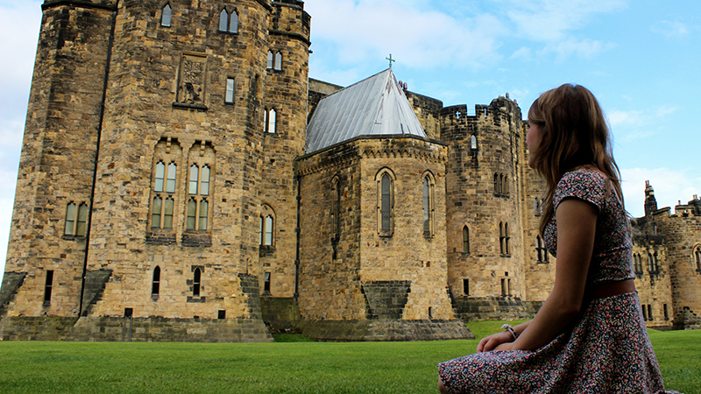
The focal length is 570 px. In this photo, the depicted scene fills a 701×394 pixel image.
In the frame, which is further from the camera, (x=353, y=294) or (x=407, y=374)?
(x=353, y=294)

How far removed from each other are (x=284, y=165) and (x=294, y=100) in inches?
144

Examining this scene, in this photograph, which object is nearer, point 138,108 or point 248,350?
point 248,350

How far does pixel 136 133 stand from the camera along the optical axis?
24297mm

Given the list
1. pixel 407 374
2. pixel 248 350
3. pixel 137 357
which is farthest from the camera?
pixel 248 350

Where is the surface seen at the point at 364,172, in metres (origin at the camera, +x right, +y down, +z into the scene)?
(0.68, -1.13, 26.72)

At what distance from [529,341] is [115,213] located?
23278mm

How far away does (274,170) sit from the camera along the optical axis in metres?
30.1

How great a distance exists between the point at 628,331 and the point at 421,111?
34517 millimetres

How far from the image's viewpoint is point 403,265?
84.3ft

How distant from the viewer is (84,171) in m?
26.0

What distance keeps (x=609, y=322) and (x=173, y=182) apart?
24040 millimetres

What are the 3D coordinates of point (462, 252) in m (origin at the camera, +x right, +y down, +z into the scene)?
(6.64, 3.31, 33.94)

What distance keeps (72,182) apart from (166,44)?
297 inches

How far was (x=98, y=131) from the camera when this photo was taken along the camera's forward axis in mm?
26328

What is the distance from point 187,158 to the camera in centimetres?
2491

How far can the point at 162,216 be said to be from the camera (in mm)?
24297

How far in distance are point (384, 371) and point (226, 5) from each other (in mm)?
21612

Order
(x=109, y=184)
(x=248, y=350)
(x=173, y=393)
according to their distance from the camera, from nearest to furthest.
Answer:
(x=173, y=393), (x=248, y=350), (x=109, y=184)

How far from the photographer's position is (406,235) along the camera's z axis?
1028 inches

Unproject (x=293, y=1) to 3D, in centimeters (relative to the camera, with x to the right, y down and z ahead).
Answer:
(-324, -1124, 3275)

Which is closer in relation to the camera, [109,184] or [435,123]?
[109,184]

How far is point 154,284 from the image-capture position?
76.4 ft
